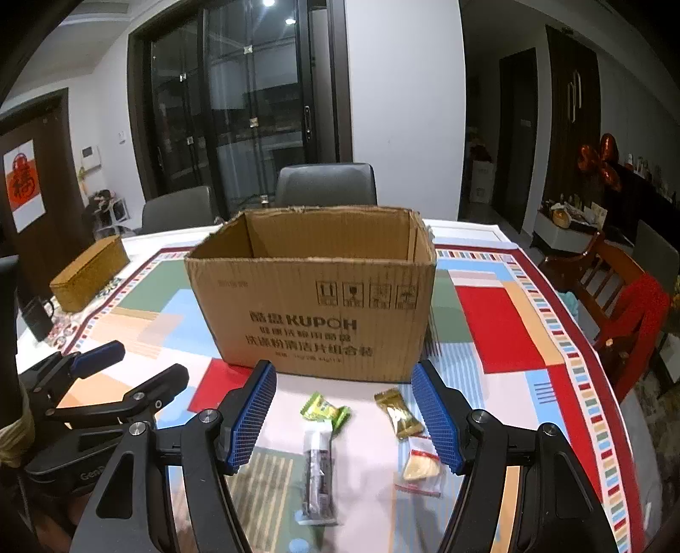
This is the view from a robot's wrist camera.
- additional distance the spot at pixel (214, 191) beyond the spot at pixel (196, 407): 1288 mm
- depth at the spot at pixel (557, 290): 608 mm
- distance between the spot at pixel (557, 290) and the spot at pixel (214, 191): 1924 mm
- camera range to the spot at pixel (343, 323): 230 mm
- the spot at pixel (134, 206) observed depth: 1522 mm
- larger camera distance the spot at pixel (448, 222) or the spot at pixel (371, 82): the spot at pixel (371, 82)
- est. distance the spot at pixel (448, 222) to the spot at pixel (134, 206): 2205 mm
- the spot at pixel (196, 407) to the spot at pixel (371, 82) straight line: 1417 mm
